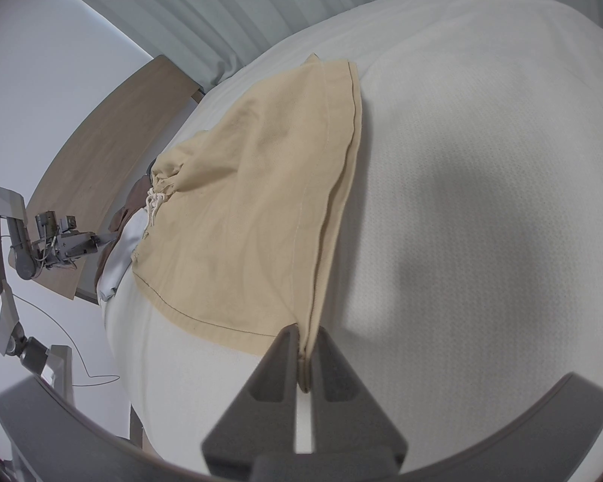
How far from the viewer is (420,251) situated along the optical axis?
8.3 cm

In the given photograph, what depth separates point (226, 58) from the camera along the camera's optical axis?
2.843 ft

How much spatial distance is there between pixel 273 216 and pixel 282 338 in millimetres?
78

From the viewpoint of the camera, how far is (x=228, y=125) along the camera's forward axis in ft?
0.482

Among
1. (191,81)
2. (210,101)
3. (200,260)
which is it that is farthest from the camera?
(191,81)

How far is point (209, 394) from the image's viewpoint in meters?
0.120

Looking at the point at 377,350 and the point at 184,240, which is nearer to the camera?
the point at 377,350

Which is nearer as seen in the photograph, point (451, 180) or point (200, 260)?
point (451, 180)

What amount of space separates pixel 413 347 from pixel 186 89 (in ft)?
5.276

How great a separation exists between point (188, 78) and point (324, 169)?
62.16 inches

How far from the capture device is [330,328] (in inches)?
3.74

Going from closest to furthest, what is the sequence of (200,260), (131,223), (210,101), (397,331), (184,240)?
(397,331) → (200,260) → (184,240) → (131,223) → (210,101)

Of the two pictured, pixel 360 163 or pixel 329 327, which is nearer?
pixel 329 327

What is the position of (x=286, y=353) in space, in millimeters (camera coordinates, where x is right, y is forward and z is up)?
(-6, 72, -44)

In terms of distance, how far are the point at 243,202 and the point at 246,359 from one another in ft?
0.372

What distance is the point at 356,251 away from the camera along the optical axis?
102 mm

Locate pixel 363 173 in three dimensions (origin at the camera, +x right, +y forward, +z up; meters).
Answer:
(0.040, 0.116, 0.042)

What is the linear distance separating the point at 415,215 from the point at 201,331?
170mm

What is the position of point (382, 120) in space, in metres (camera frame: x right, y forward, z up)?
(0.061, 0.123, 0.089)

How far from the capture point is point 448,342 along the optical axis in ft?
0.208

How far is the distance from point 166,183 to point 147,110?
103.9cm

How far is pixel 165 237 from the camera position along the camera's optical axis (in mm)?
257

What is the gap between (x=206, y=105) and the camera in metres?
0.761
